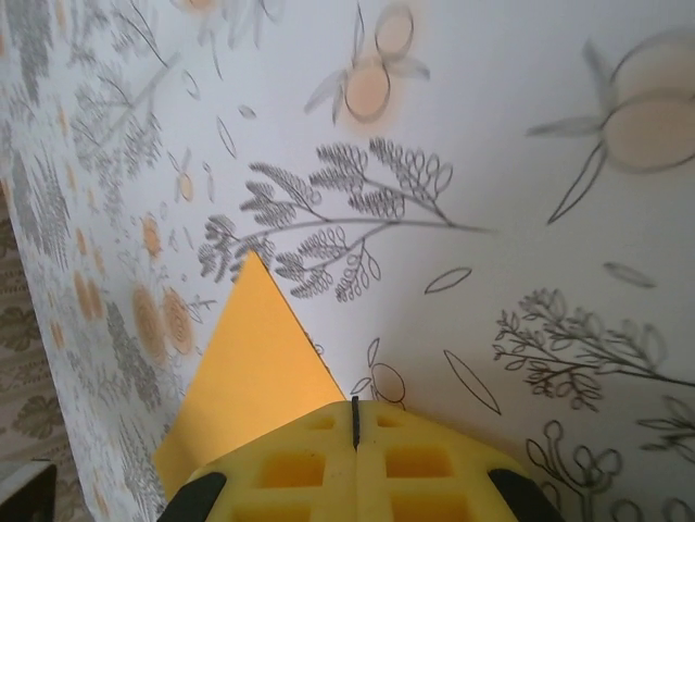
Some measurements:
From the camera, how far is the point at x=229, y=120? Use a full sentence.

The point at x=229, y=120 is at a depth of 0.117 m.

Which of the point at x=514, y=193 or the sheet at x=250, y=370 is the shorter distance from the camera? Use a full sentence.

Between the point at x=514, y=193 and the sheet at x=250, y=370, the lens is nearest to the point at x=514, y=193.

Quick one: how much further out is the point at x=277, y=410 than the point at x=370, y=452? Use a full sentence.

The depth gap between the point at x=370, y=452 and the farther point at x=277, y=410 is 0.063 m.

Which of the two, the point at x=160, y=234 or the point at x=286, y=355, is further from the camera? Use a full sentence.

In terms of distance to the camera, between the point at x=160, y=234 and the point at x=286, y=355 the larger belongs to the point at x=160, y=234.

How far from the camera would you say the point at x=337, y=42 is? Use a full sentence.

The distance between the lens and the point at x=337, y=42 is 0.083 m.

